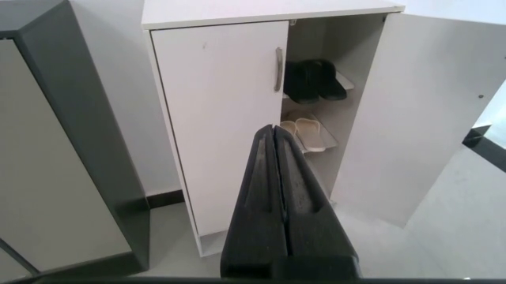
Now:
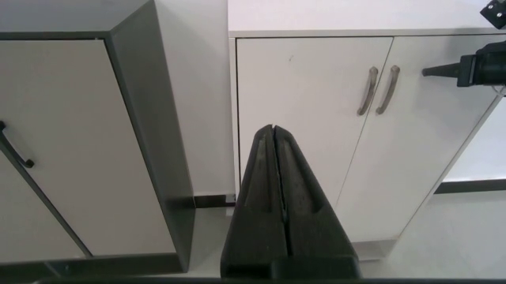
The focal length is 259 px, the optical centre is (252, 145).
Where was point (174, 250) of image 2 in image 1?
[129, 249]
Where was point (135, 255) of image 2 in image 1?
[89, 262]
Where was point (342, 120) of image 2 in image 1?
[263, 98]
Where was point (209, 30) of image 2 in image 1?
[133, 28]
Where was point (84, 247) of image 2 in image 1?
[28, 264]
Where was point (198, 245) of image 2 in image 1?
[156, 243]
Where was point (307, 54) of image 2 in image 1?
[218, 40]
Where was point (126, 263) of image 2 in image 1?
[81, 273]
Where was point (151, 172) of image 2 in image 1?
[90, 171]
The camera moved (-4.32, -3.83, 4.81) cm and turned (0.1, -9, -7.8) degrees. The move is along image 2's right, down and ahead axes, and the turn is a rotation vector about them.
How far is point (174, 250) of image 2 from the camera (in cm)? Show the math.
In image 1: (129, 249)
Lens distortion: small
Without the rotation = (129, 249) rotated by (-0.1, 9, 7.8) degrees = (164, 229)
Parallax in y = 229 - 250 = -21 px
Pixels from centre = 229 - 145 = 84 px
Depth = (focal length · move down - pixels from centre · move ahead) / parallax = (259 · (-3.83) - 84 · 4.81) / (-21) = (-991.97 - 404.04) / (-21) = -1396.01 / (-21) = 66.5 cm
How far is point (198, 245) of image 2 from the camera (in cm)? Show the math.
In image 1: (156, 243)
Lens distortion: small
Without the rotation = (156, 243) rotated by (-0.1, 9, 7.8) degrees = (188, 228)
Parallax in y = 228 - 245 = -17 px
Pixels from centre = 228 - 145 = 83 px
Depth = (focal length · move down - pixels from centre · move ahead) / parallax = (259 · (-3.83) - 83 · 4.81) / (-17) = (-991.97 - 399.23) / (-17) = -1391.2 / (-17) = 81.8 cm
